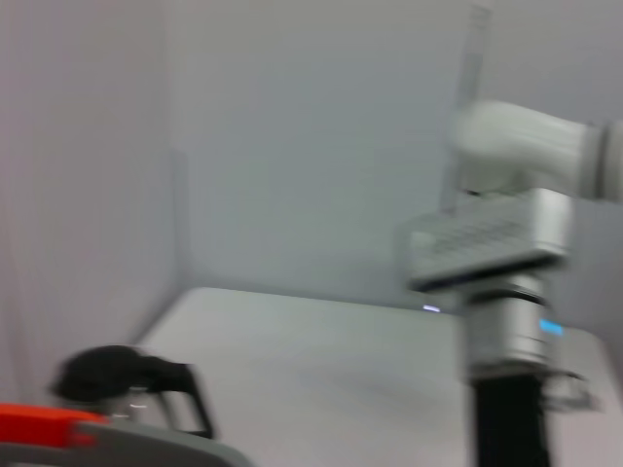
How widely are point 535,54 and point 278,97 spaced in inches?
12.48

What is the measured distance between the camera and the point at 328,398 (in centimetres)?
66.5

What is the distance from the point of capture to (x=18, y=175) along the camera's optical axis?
1.658 feet

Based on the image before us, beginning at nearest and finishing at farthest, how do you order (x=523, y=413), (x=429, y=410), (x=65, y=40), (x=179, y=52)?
1. (x=523, y=413)
2. (x=65, y=40)
3. (x=429, y=410)
4. (x=179, y=52)

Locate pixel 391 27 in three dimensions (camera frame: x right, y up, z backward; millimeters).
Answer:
(105, 254, -722)

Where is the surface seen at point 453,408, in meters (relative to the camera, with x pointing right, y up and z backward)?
(0.161, -0.186, -0.651)

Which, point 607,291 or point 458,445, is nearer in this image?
point 458,445

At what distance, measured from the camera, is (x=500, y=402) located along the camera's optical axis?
0.363 m

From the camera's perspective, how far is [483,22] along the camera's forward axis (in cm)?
69.9

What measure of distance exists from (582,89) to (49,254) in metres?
0.615

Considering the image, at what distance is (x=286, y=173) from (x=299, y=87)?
11.9 centimetres

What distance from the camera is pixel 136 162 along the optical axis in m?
0.709

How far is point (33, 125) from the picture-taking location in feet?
1.700

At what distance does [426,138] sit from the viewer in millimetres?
764

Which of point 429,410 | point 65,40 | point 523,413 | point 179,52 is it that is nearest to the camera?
point 523,413

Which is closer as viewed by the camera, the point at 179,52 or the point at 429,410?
the point at 429,410

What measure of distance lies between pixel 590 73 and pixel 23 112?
23.89 inches

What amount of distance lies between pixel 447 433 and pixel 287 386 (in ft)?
0.599

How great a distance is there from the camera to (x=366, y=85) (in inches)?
29.69

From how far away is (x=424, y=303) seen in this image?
2.790 feet

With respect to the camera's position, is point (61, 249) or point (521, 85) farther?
point (521, 85)

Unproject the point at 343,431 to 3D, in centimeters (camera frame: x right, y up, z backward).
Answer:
(3.9, -20.1, -61.7)

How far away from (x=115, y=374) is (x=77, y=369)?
1.51 inches
